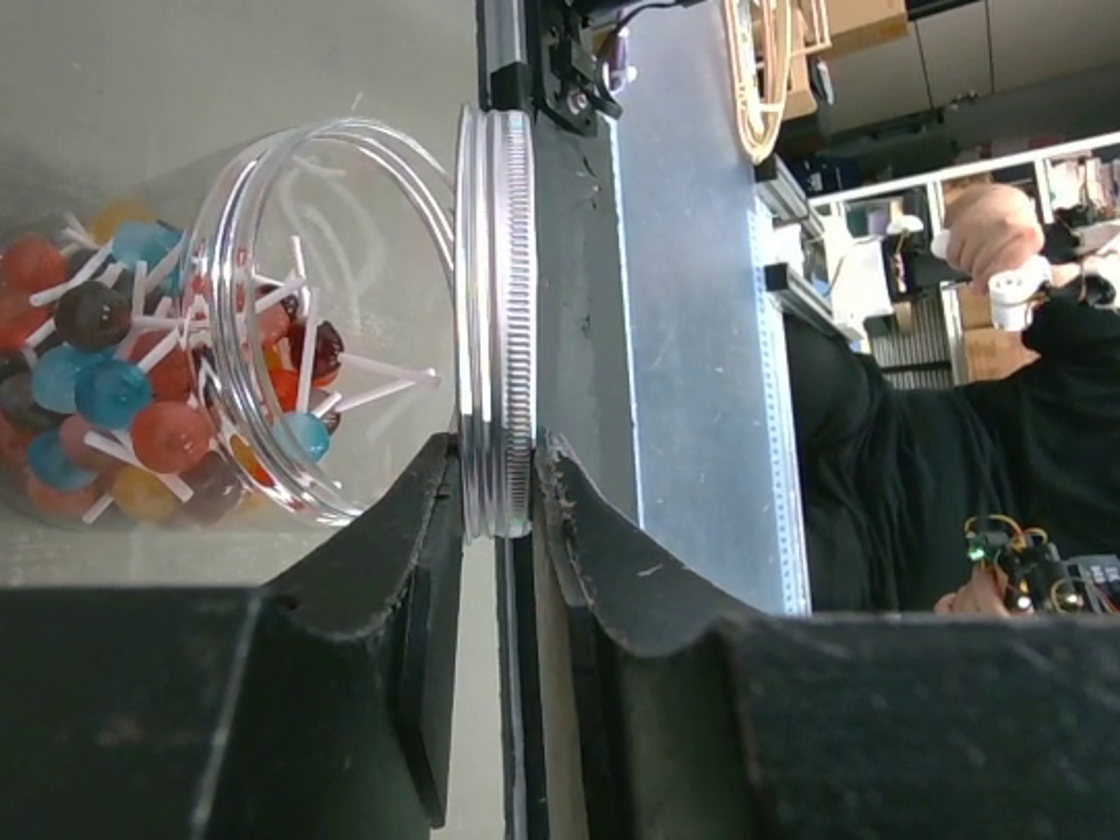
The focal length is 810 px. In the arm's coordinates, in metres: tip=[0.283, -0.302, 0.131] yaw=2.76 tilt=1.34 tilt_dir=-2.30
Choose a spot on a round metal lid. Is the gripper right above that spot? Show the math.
Round metal lid: pixel (495, 172)
Where the gripper would land: (124, 492)
Error right in the picture ≈ -0.027 m, ignoring height (the point only appears right of the landing spot because of the viewpoint)
Error up in the picture ≈ 0.040 m
Picture right, in the arm's axes = (cos(yaw), sin(yaw)) = (cos(2.76), sin(2.76)) = (-0.928, 0.372)
Picture up, in the arm's axes = (-sin(yaw), cos(yaw)) = (-0.372, -0.928)
Move = error right × picture right + error up × picture up = -0.027 × (-0.928, 0.372) + 0.040 × (-0.372, -0.928) = (0.010, -0.047) m
New position = tip + move = (0.283, -0.302) + (0.010, -0.047) = (0.293, -0.349) m
Distance to move = √(0.010² + (-0.047)²) = 0.048 m
Lined up (within 0.02 m)? 0.048 ≥ 0.02, so no
